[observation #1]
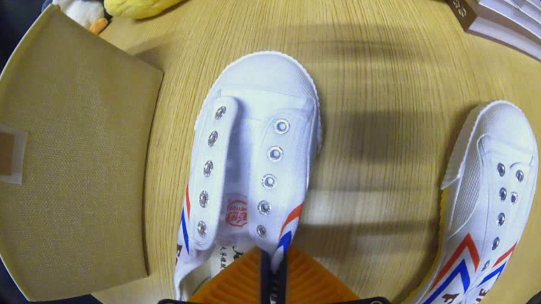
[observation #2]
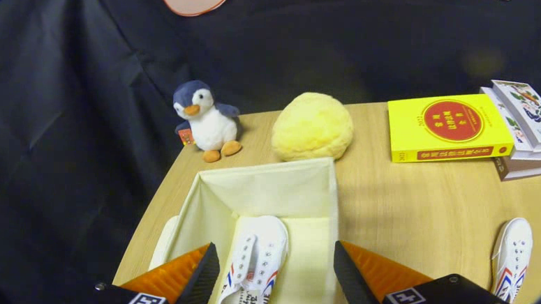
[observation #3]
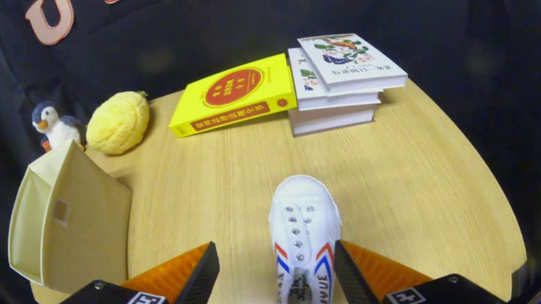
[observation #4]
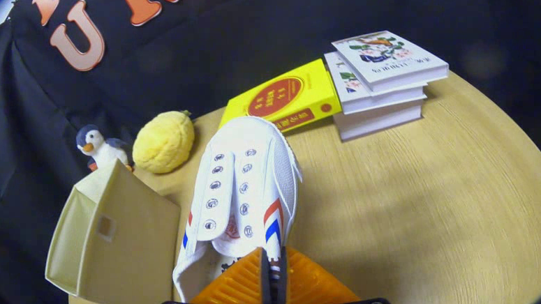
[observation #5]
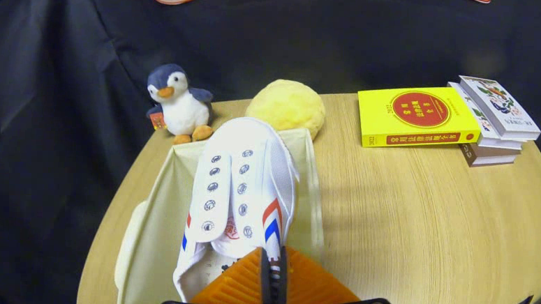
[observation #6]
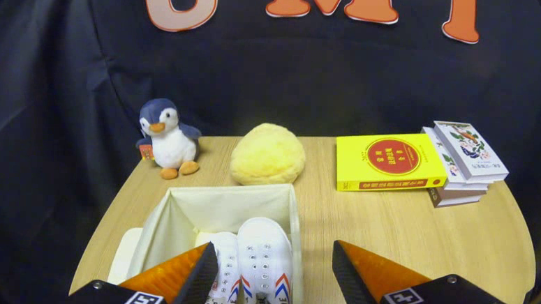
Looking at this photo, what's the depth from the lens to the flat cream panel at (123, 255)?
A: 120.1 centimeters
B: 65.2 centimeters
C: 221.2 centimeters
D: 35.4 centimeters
D: 35.4 centimeters
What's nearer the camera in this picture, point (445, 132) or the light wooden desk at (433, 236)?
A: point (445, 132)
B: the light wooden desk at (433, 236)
B: the light wooden desk at (433, 236)
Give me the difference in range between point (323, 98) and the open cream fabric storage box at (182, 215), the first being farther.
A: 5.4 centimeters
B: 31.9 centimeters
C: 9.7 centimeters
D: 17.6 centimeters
B: 31.9 centimeters
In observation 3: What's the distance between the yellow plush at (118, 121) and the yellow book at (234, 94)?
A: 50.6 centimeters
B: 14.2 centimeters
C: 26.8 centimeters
C: 26.8 centimeters
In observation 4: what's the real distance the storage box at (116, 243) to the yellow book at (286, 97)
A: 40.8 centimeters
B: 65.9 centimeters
A: 40.8 centimeters
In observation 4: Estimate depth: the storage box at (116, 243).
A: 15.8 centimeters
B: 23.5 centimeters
B: 23.5 centimeters
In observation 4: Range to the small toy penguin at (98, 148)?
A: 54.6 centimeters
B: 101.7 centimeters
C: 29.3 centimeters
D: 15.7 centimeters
A: 54.6 centimeters
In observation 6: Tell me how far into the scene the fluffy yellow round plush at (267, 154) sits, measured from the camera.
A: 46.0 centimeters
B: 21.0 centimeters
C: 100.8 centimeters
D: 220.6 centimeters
A: 46.0 centimeters
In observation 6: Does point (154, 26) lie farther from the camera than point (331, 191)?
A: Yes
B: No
A: Yes
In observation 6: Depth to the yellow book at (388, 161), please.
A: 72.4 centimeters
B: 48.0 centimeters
B: 48.0 centimeters
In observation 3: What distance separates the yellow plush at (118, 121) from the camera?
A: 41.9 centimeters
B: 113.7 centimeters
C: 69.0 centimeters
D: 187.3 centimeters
A: 41.9 centimeters
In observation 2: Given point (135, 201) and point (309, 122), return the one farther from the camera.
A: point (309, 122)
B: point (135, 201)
B: point (135, 201)
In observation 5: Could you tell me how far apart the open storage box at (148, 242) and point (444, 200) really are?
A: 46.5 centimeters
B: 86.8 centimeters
A: 46.5 centimeters
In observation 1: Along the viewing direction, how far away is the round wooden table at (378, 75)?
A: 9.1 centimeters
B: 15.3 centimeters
B: 15.3 centimeters
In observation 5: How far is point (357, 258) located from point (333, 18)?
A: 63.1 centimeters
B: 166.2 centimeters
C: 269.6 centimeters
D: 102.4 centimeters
A: 63.1 centimeters
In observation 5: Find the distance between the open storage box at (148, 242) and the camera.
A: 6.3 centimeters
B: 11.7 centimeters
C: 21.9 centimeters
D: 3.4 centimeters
C: 21.9 centimeters
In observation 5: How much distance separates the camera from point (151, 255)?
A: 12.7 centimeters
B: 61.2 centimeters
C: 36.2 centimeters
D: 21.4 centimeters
D: 21.4 centimeters
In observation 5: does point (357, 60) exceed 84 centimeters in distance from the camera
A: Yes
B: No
B: No
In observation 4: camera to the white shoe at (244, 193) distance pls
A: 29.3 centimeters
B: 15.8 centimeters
B: 15.8 centimeters
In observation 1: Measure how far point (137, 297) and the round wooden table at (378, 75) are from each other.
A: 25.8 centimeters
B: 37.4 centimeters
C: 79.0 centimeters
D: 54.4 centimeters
B: 37.4 centimeters
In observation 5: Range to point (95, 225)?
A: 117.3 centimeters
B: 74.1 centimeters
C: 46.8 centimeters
B: 74.1 centimeters
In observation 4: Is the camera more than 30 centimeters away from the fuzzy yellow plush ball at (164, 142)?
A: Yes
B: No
A: Yes
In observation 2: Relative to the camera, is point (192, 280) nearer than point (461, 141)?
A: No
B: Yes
B: Yes
